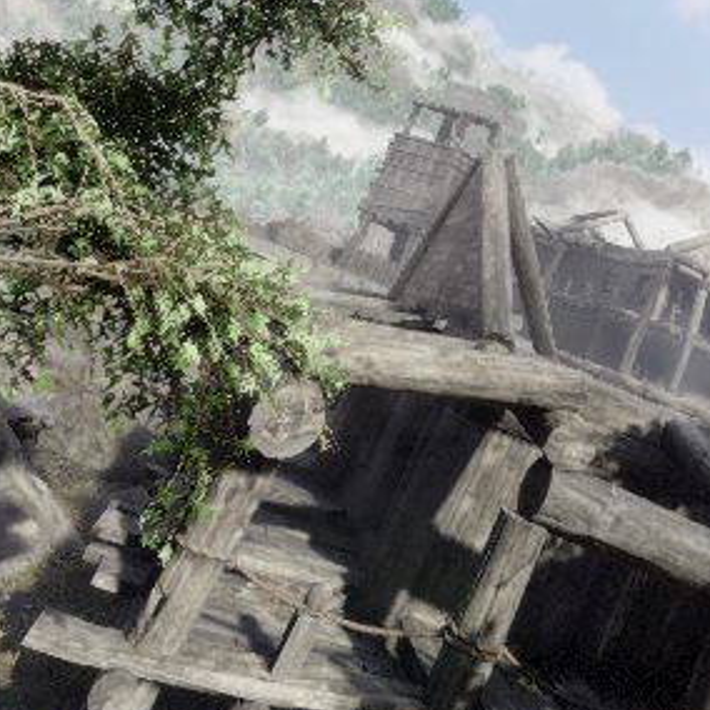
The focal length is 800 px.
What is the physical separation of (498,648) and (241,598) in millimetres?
2881

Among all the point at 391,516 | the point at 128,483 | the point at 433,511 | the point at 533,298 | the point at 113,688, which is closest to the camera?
the point at 113,688

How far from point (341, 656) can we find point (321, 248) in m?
29.9

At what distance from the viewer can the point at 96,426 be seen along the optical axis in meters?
19.7

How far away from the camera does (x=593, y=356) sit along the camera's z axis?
99.5ft

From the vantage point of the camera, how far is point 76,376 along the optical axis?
20491 millimetres

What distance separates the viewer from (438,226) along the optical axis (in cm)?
1527

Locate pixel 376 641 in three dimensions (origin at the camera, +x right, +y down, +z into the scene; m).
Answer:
(0.28, 2.81, 8.65)

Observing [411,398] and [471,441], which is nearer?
[471,441]

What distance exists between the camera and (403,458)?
11.1 metres

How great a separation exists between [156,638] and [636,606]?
544 centimetres

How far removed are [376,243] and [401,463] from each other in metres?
63.5

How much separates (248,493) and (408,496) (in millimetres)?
2774

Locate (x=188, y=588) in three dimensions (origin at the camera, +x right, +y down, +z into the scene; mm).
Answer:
(-1231, 1734, 6693)

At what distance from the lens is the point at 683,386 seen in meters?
32.2

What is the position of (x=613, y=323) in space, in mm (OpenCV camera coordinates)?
(10366, -1321, 31074)

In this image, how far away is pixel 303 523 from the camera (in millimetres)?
11061

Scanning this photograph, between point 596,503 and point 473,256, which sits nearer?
point 596,503

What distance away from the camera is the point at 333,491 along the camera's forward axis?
13244 millimetres

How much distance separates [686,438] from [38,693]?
8.32m

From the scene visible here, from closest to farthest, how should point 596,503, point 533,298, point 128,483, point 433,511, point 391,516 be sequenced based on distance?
point 596,503, point 433,511, point 391,516, point 533,298, point 128,483

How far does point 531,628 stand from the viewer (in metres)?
9.28

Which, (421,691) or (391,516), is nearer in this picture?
(421,691)
